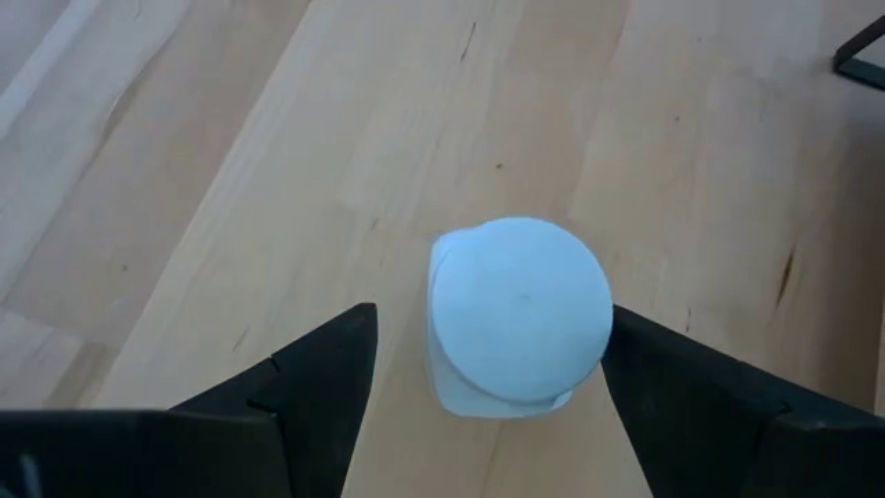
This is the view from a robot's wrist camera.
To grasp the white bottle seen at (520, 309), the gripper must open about 1.5 in.
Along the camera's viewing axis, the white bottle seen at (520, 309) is 3.6 in out.
